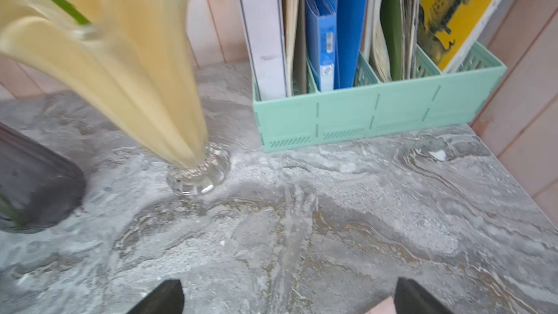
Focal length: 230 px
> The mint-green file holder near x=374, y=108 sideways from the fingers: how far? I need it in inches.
Right 4.4 inches.
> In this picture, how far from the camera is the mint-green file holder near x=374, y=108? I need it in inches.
12.4 inches.
